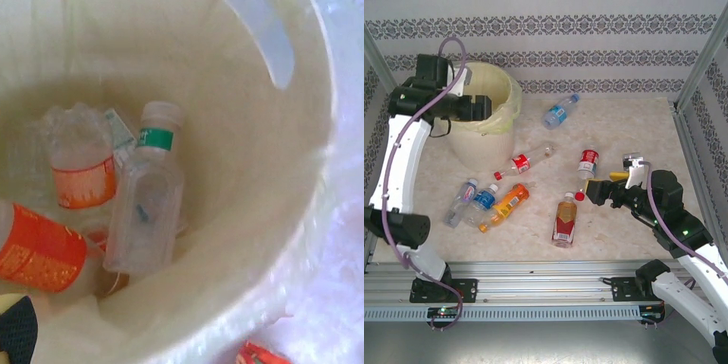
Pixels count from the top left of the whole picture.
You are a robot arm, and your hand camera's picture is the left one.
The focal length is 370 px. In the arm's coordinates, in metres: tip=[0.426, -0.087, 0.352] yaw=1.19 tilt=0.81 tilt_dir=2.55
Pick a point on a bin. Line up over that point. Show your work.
Bin: at (272, 147)
Going straight down, the gripper lands at: (171, 312)
Offset right in the picture ≈ 0.064 m
Offset up in the picture ≈ 0.095 m
Picture right, in the arm's axes = (cos(yaw), sin(yaw)) = (cos(1.19), sin(1.19)) = (0.372, 0.928)
Picture up, in the arm's axes = (-sin(yaw), cos(yaw)) = (-0.928, 0.372)
Move = offset right × picture right + offset up × picture up = 0.064 × (0.372, 0.928) + 0.095 × (-0.928, 0.372) = (-0.064, 0.095) m
Target = tip + move = (0.426, -0.087) + (-0.064, 0.095) = (0.362, 0.008) m
Distance to move = √((-0.064)² + 0.095²) = 0.115 m
Lined up already (within 0.02 m)? 0.115 ≥ 0.02, so no
